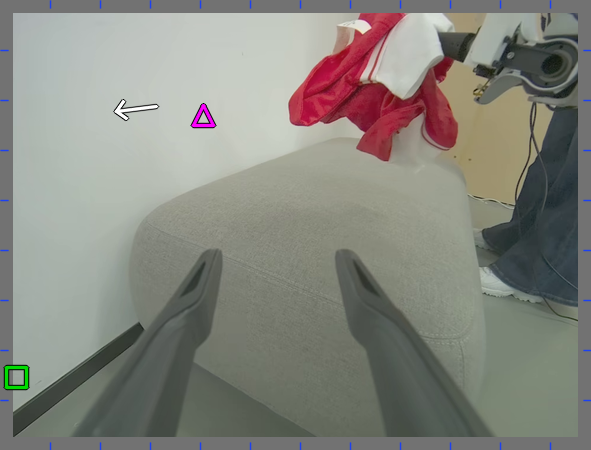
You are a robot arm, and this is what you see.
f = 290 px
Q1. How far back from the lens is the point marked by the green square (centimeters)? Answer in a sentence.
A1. The range from the camera to the point marked by the green square is 39.9 centimetres.

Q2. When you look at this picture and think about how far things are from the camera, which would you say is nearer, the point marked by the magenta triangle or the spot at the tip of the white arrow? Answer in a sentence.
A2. The point marked by the magenta triangle and the spot at the tip of the white arrow differ in depth, and the closer of them is the spot at the tip of the white arrow.

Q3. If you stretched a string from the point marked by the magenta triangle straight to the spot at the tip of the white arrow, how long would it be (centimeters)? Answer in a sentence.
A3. From the point marked by the magenta triangle to the spot at the tip of the white arrow it is 18.1 centimetres.

